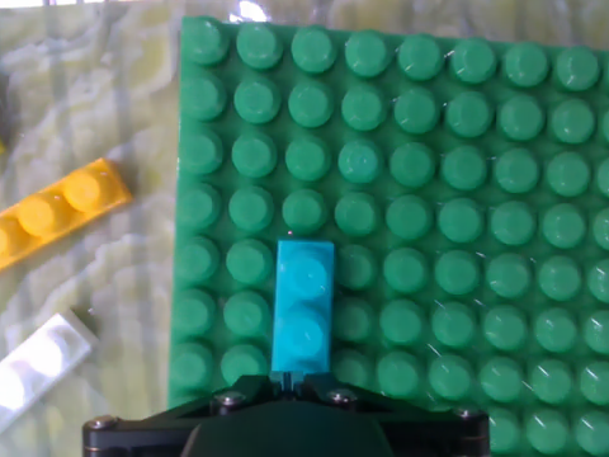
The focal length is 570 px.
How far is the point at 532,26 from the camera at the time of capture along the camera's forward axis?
0.294 m

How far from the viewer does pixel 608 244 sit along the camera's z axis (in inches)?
9.35

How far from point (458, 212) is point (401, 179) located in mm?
27

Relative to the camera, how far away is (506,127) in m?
0.234

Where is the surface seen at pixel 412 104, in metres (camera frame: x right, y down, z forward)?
(0.044, -0.050, 0.232)

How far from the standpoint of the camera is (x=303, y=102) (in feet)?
0.756

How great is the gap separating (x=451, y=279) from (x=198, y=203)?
0.106 metres

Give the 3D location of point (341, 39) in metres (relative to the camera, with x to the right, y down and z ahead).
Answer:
(0.015, -0.077, 0.233)

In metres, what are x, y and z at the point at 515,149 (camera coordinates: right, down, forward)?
(0.086, -0.032, 0.236)

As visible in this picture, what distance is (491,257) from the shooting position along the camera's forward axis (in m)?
0.239

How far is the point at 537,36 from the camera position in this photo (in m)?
0.295

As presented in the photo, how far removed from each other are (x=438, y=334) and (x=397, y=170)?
0.225 ft

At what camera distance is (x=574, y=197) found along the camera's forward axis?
24.0 centimetres

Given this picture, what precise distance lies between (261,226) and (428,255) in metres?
0.070

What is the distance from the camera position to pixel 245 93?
22.9cm

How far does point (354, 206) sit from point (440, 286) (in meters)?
0.048

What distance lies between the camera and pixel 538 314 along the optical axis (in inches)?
9.43

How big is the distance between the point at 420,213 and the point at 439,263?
0.071 feet
